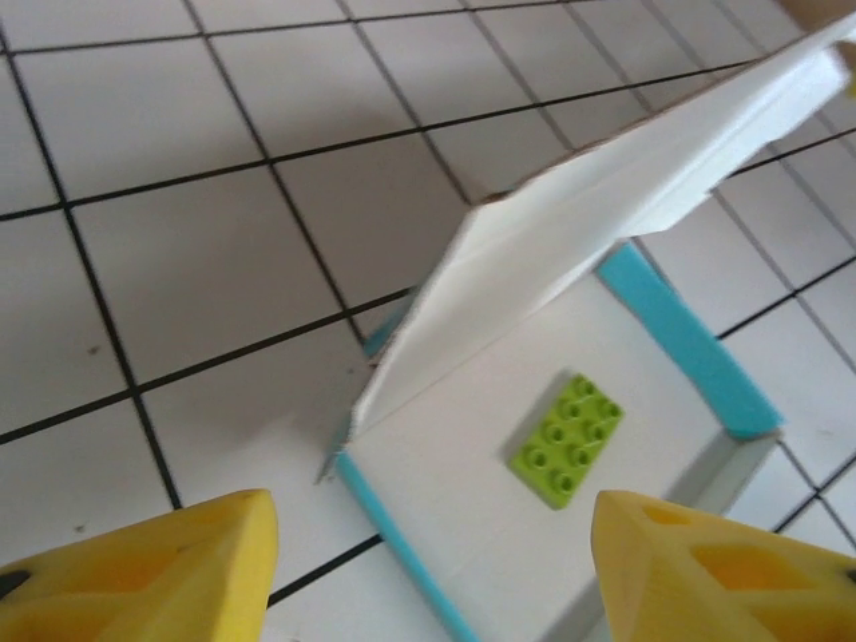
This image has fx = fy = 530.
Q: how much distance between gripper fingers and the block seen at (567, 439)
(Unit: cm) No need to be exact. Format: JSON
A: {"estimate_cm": 18}
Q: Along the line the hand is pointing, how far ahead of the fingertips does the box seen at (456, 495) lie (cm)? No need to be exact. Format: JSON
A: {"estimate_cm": 11}
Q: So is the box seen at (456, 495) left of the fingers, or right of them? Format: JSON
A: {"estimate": "right"}
